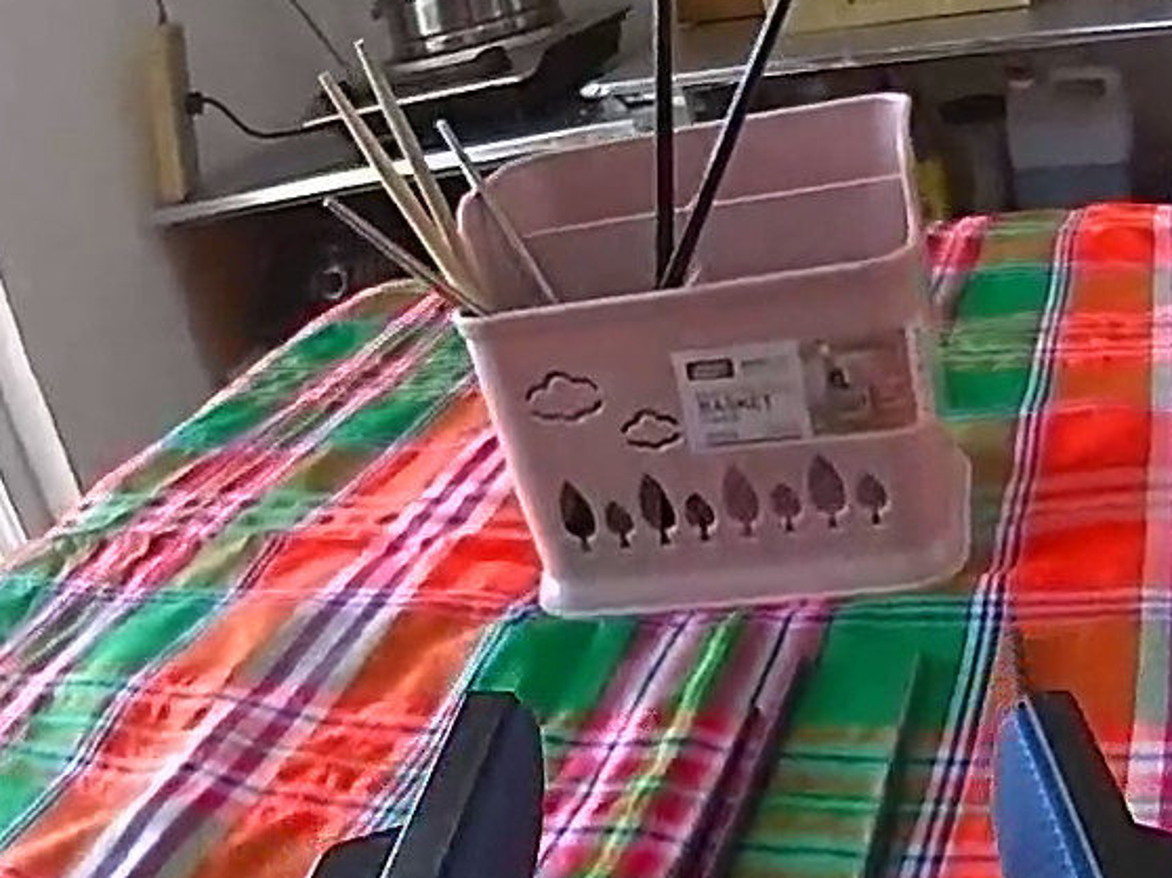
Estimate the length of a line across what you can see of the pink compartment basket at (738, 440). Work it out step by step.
True span ≈ 14.4 cm
Opposite edges: (488, 404), (936, 333)
Apparent span = sqrt((936 - 488)^2 + (404 - 333)^2) = 454 px
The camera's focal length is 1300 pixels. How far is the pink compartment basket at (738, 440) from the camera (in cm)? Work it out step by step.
Depth = focal length * true span / apparent span = 1300 * 14.4 / 454 = 41.2 cm
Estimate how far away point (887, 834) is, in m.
0.309
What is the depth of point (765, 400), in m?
0.395
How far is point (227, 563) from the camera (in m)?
0.508
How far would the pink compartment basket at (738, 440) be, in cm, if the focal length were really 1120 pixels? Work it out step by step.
Depth = focal length * true span / apparent span = 1120 * 14.4 / 454 = 35.5 cm
